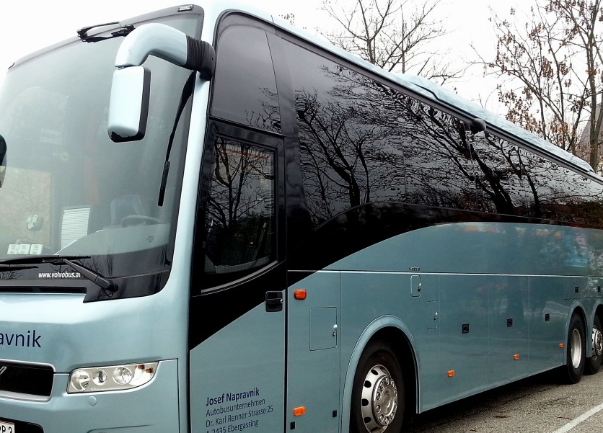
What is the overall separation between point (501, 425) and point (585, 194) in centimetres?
563

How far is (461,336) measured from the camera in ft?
24.7

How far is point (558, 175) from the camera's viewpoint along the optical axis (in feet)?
36.3

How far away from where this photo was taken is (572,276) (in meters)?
11.0

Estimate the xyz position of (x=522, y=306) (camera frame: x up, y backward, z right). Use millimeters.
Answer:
(-1147, -9100, 2800)

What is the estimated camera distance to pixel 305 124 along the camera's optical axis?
5.54 meters

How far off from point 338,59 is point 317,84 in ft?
1.76

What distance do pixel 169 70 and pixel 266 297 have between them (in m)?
1.61

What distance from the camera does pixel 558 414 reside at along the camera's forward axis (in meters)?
8.54

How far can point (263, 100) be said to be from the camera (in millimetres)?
5086

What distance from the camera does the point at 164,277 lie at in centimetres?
408

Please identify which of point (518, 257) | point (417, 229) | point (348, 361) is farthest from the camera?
point (518, 257)

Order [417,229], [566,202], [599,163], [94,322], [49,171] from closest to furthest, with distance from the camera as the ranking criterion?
[94,322], [49,171], [417,229], [566,202], [599,163]

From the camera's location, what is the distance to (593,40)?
2062 centimetres

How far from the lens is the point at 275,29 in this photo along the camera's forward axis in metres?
5.45

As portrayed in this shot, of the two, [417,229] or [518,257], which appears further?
[518,257]

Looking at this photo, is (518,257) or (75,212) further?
(518,257)

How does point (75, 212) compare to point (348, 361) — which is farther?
point (348, 361)

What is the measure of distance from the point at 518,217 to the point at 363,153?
378cm

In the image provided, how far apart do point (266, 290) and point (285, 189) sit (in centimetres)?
78

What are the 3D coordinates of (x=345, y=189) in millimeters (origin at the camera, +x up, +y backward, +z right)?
(223, -5862, 356)

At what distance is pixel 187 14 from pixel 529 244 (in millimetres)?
6186

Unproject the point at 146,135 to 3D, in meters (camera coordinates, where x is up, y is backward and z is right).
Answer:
(0.50, -4.39, -0.97)
